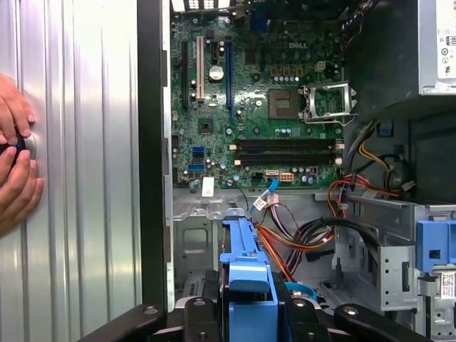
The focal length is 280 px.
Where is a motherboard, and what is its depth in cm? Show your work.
Pixel: (239, 78)
Opposite edges: (257, 29), (257, 186)
Size in pixels = 186 − 29 = 157 px
Real size ≈ 22.2 cm
Distance = focal length × real size ÷ size in pixels = 280 × 22.2 ÷ 157 = 39.6 cm
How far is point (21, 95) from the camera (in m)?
0.389
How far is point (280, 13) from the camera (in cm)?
35.9
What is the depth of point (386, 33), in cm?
31.0
